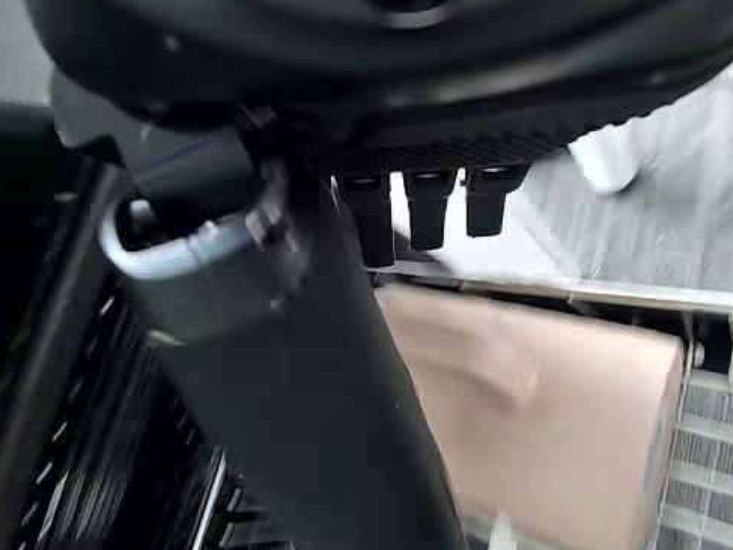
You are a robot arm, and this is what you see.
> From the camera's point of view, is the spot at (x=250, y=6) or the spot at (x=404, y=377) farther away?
The spot at (x=404, y=377)
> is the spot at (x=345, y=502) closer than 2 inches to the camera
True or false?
False
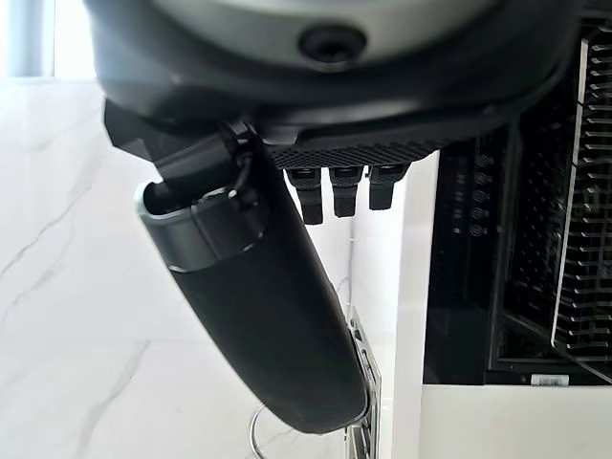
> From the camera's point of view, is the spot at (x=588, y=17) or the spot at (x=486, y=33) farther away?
The spot at (x=588, y=17)
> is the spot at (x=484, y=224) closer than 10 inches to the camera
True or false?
False
